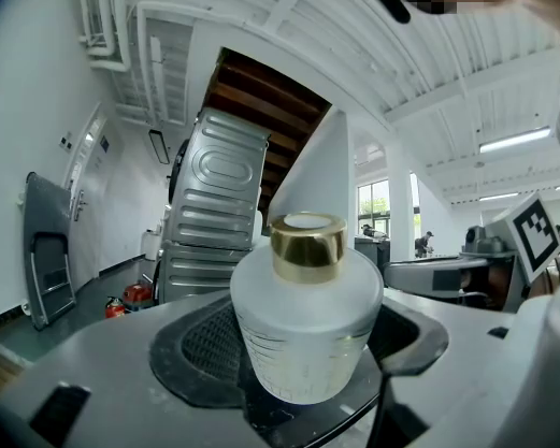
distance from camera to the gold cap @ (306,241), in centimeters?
6 centimeters, roughly.
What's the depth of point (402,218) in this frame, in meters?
Approximately 1.57 meters.
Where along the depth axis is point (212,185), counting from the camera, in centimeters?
Maybe 87 centimeters.
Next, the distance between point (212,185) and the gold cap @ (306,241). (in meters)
~0.92 meters
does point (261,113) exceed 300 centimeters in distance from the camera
Nope.
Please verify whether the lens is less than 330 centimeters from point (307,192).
Yep.
